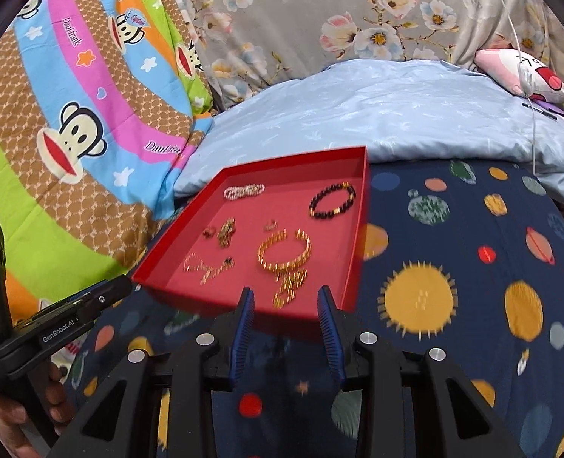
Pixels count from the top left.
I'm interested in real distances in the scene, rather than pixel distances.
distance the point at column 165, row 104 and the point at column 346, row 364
The 3D distance between the point at column 165, row 104 and the point at column 346, row 364 comes to 80.3 centimeters.

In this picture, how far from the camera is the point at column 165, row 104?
The point at column 165, row 104 sits 60.6 centimeters from the camera.

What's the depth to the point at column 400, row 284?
From the viewpoint of this photo, the point at column 400, row 284 is 17.8 centimeters away.

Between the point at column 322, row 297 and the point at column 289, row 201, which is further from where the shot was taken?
Between the point at column 289, row 201 and the point at column 322, row 297, the one lying at greater depth is the point at column 289, row 201.

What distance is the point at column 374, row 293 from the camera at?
From the lens, the point at column 374, row 293 is about 18.1 centimeters away.

